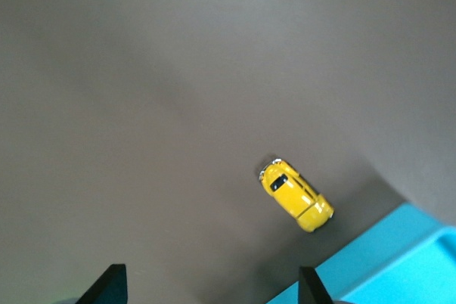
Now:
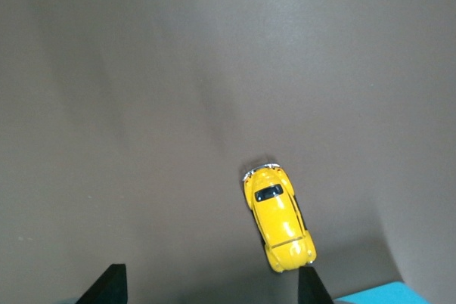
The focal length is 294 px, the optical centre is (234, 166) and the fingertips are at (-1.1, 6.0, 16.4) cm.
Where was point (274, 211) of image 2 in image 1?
[288, 193]
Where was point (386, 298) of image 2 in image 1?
[397, 222]
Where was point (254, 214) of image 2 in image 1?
[276, 200]
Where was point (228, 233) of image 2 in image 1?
[266, 218]
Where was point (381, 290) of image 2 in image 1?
[393, 216]
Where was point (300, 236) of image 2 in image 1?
[314, 202]
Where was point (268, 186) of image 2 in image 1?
[278, 177]
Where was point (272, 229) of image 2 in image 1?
[293, 205]
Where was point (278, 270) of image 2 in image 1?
[310, 230]
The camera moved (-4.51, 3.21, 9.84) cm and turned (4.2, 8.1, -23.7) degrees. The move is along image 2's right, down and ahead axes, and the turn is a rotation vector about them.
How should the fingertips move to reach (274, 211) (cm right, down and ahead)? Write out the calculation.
Match in image 1: (288, 193)
Lens distortion: small
Without the rotation = (288, 193) rotated by (-4.2, -8.1, 23.7) degrees = (228, 225)
Shift in x = 228 - 274 = -46 px
Pixels from centre = 228 - 234 = -6 px
Depth = (focal length * move right - pixels from centre * move ahead) / shift = (294 * (-4.51) - (-6) * 9.84) / (-46) = (-1325.94 - (-59.04)) / (-46) = -1266.9 / (-46) = 27.5 cm
Right of the camera = (x - centre x) * depth / focal length = (274 - 234) * 27.5 / 294 = 3.7 cm
Down from the camera = (y - centre y) * depth / focal length = (211 - 166) * 27.5 / 294 = 4.2 cm
From the fingertips = (right, down, depth) - fingertips = (3.7, 4.2, 27.5) - (-1.1, 6.0, 16.4) = (4.8, -1.8, 11.1) cm
Between the fingers? no
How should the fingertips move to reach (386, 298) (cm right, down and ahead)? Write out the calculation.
Match in image 1: (397, 222)
Lens distortion: small
Without the rotation = (397, 222) rotated by (-4.2, -8.1, 23.7) degrees = (312, 291)
Shift in x = 312 - 386 = -74 px
Pixels from centre = 312 - 234 = 78 px
Depth = (focal length * move right - pixels from centre * move ahead) / shift = (294 * (-4.51) - 78 * 9.84) / (-74) = (-1325.94 - 767.52) / (-74) = -2093.46 / (-74) = 28.3 cm
Right of the camera ≈ 14.7 cm
Down from the camera ≈ 13.0 cm
From the fingertips = (right, down, depth) - fingertips = (14.7, 13.0, 28.3) - (-1.1, 6.0, 16.4) = (15.8, 7.0, 11.9) cm
Between the fingers? no
